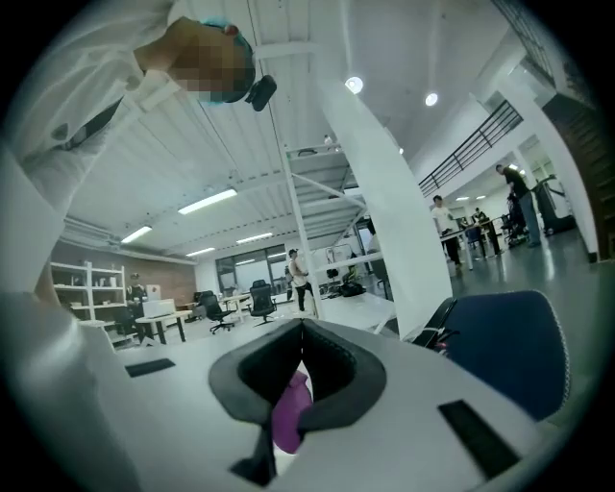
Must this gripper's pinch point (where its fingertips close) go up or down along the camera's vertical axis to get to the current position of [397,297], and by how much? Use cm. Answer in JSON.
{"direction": "down", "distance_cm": 20.9}

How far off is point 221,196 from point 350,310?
238.7cm

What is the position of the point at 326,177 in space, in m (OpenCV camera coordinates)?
(0.212, -0.675, 1.284)

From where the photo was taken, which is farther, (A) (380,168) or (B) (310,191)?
(B) (310,191)

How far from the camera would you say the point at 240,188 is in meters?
2.380

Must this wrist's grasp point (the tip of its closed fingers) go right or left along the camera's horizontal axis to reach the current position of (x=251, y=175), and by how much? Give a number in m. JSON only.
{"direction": "left", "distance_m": 0.912}

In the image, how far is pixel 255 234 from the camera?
14.626ft

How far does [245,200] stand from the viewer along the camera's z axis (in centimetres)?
297.2

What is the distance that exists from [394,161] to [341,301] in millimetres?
1283

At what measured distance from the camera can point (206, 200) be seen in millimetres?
2038

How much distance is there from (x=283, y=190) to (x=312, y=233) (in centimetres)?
181.2

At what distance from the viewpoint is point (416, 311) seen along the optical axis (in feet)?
1.818

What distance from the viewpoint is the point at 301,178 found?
2.939ft

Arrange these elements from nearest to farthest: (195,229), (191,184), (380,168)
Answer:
(380,168)
(191,184)
(195,229)

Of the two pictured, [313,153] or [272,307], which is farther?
[272,307]

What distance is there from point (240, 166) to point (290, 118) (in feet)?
3.533

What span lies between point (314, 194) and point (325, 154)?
585 mm

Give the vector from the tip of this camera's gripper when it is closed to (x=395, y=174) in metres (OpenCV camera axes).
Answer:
(0.492, -0.445, 0.538)

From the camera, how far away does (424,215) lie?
0.593m

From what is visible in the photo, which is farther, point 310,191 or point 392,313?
point 310,191

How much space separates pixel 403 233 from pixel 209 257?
520.6 centimetres

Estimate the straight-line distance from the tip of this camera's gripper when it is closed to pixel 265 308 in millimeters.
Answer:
3052

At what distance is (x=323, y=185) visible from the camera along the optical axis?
88.2 cm

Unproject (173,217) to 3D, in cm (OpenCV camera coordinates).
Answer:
(-303.0, -71.8, 266.5)

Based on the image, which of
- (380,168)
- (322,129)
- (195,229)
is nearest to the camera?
(380,168)

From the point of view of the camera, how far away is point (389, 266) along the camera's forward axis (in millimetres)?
710

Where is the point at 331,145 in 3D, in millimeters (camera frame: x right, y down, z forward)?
(207, -785, 960)
